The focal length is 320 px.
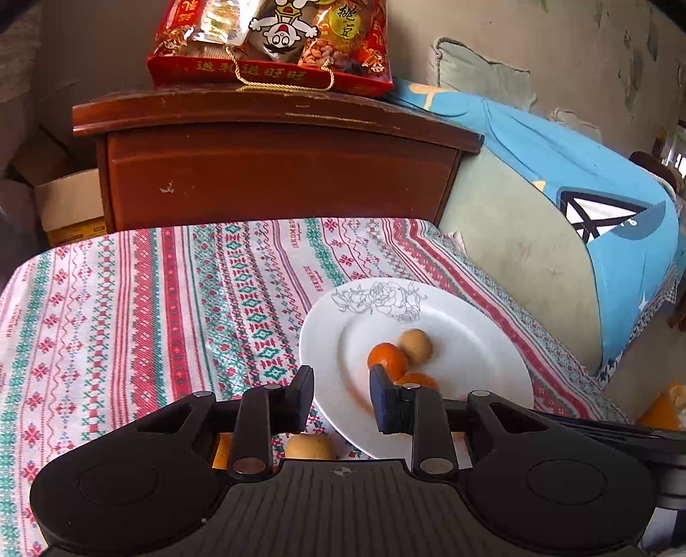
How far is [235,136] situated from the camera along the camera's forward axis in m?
0.277

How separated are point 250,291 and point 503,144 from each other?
379 mm

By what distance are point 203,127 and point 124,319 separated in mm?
193

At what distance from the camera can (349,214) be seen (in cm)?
40.8

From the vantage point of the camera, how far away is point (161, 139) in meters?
0.244

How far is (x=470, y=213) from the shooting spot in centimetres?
45.0

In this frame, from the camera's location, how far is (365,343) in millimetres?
270

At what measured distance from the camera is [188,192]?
0.966ft

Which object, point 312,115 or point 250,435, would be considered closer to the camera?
point 250,435

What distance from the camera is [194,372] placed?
212 mm

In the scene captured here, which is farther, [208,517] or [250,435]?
[250,435]

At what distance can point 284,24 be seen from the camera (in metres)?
0.351

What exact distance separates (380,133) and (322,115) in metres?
0.083

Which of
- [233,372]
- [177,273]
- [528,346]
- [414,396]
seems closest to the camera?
[414,396]

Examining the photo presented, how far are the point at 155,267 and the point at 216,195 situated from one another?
0.327ft

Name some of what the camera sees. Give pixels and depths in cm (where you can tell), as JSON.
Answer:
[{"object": "blue cover", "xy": [579, 206], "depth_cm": 29.1}, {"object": "cardboard box", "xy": [69, 206]}, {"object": "dark wooden cabinet", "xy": [275, 172], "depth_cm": 32.5}, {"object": "red-and-green patterned cloth", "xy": [172, 300], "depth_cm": 26.0}, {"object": "red snack gift bag", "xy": [275, 43], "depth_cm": 37.1}]

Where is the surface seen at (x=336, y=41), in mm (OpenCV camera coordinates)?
(-14, -414, 399)

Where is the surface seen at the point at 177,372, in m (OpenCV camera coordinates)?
(-0.123, 0.056, 0.208)
